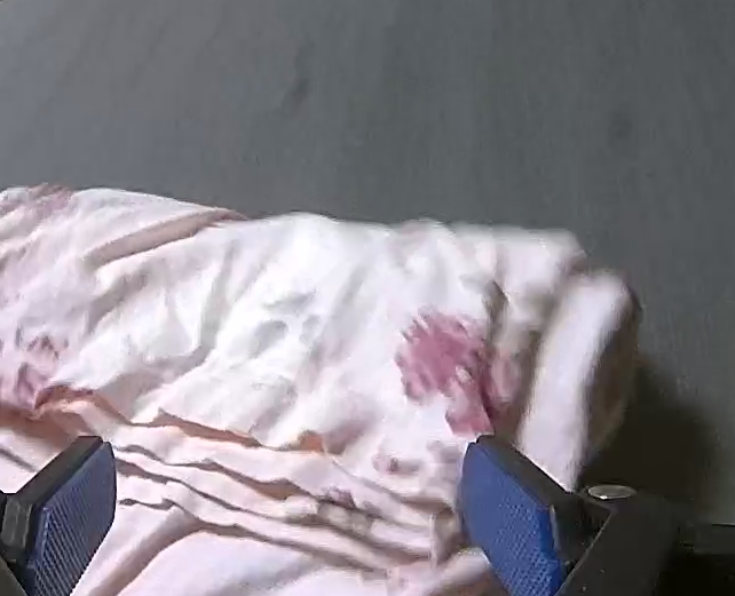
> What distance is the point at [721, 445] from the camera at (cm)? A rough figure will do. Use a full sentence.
Measured from the camera, the point at [721, 445] is 26 cm away.
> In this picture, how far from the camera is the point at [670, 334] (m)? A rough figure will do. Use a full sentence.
From the viewpoint of this photo, the point at [670, 334] is 0.29 m away.
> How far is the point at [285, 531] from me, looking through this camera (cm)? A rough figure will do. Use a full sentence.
The point at [285, 531] is at a depth of 19 cm.
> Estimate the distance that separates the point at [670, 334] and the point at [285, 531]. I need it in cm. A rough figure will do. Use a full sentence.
The straight-line distance between the point at [670, 334] and the point at [285, 531] is 17 cm.
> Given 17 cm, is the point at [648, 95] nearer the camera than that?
No
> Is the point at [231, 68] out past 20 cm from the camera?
Yes
